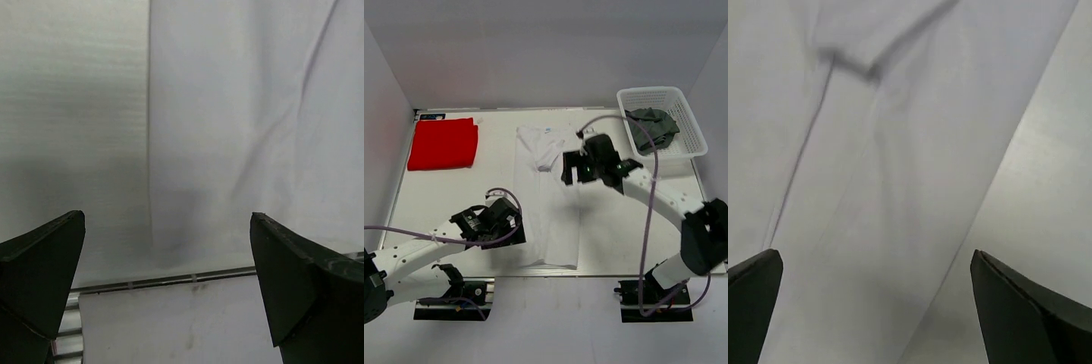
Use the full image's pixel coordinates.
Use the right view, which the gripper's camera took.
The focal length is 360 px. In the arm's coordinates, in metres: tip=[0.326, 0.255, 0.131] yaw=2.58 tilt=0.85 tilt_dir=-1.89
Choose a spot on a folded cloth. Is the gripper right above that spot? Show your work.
Folded cloth: at (863, 161)
Spot straight below the gripper: (923, 233)
Offset right in the image ≈ -0.047 m
Offset up in the image ≈ 0.053 m
Image right, in the arm's axes = (cos(yaw), sin(yaw)) = (cos(2.58), sin(2.58)) = (-0.846, 0.533)
Image up, in the arm's axes = (-sin(yaw), cos(yaw)) = (-0.533, -0.846)
Move = offset right × image right + offset up × image up = -0.047 × (-0.846, 0.533) + 0.053 × (-0.533, -0.846) = (0.012, -0.070) m
New position = tip + move = (0.326, 0.255) + (0.012, -0.070) = (0.338, 0.185) m
Distance to move = √(0.012² + (-0.070)²) = 0.071 m
Lined up (within 0.02 m)? 0.071 ≥ 0.02, so no
